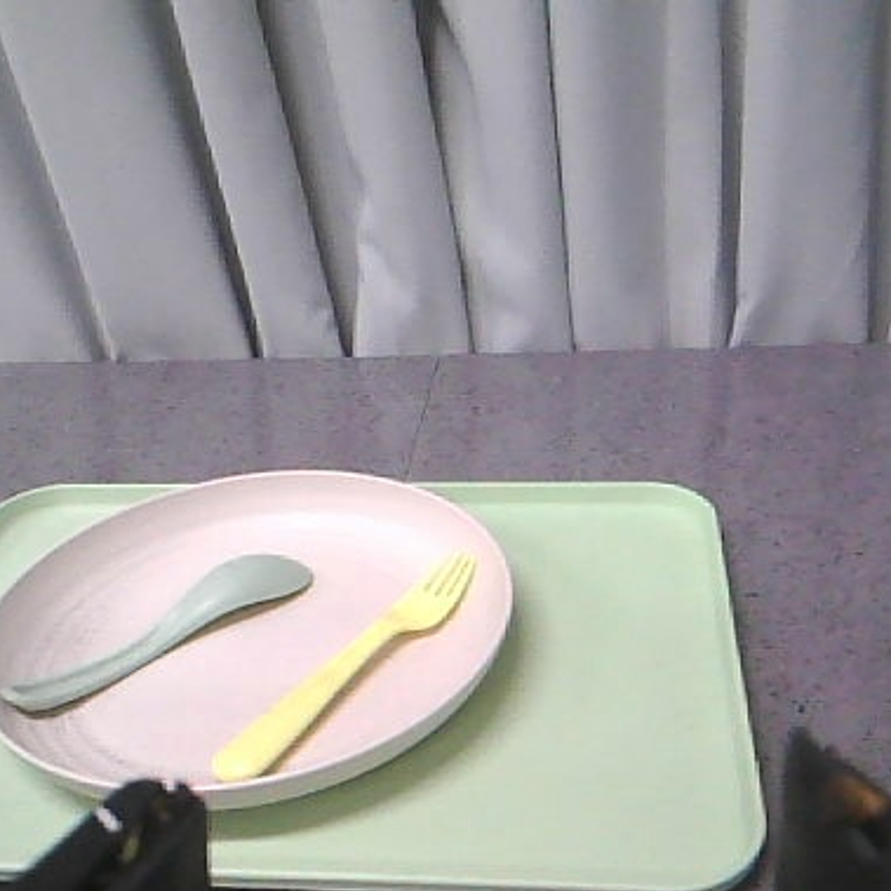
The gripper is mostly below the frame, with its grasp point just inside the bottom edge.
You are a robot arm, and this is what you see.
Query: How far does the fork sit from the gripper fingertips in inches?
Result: 15.8
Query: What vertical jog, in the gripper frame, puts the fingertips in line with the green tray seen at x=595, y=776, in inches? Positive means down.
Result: 6.5
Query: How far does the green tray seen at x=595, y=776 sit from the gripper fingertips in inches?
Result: 12.8
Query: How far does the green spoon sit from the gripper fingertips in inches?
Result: 16.7
